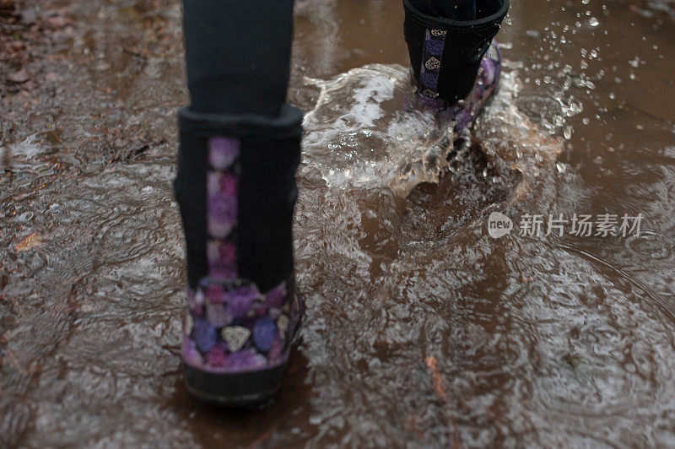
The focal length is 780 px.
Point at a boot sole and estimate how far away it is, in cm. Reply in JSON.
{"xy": [234, 386], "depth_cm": 82.7}
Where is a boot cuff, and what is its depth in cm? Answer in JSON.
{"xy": [242, 124], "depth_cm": 74.8}
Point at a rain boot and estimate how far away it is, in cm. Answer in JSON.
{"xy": [237, 251], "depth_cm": 79.4}
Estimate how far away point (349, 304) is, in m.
0.978
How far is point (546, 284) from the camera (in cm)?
103.2
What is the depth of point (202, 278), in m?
0.809
